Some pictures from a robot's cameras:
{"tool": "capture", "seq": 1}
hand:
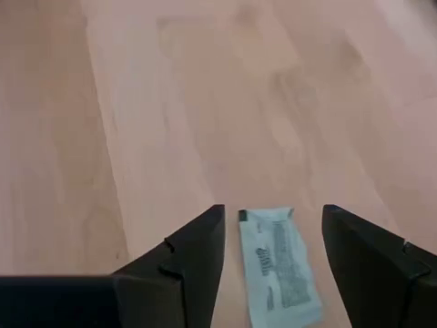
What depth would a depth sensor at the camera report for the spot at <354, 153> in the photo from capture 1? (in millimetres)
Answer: 177
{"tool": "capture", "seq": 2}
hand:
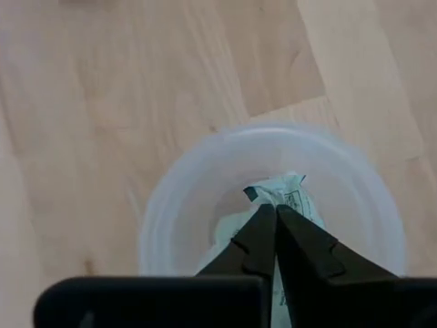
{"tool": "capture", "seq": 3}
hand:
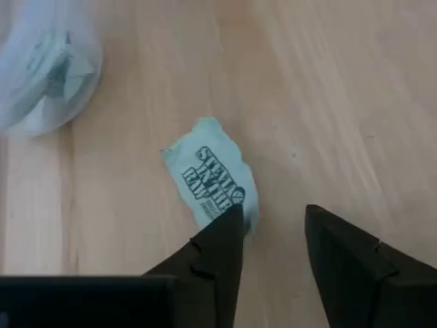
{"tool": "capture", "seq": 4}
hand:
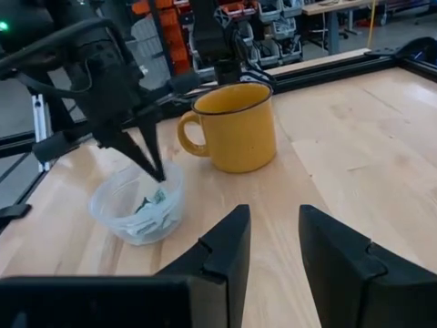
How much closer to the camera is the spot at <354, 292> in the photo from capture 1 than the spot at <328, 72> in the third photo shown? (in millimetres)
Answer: 45
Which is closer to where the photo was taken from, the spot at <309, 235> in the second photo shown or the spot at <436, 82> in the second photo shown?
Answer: spot at <309, 235> in the second photo shown
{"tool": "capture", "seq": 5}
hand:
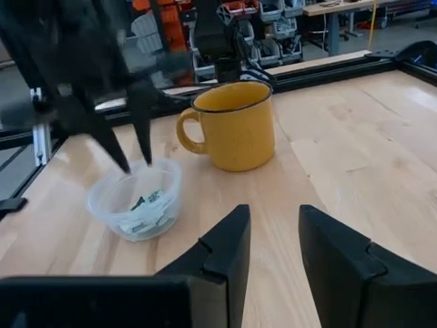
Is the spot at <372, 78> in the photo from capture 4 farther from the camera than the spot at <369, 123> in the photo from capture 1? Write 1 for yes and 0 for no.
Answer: 1
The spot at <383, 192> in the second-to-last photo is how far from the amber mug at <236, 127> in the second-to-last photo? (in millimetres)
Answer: 183
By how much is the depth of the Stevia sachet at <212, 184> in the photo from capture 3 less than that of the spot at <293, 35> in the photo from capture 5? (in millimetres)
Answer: 1919
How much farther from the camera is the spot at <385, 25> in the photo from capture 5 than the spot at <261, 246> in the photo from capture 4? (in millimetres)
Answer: 3620
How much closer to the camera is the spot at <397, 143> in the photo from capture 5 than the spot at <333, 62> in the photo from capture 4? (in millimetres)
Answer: 271
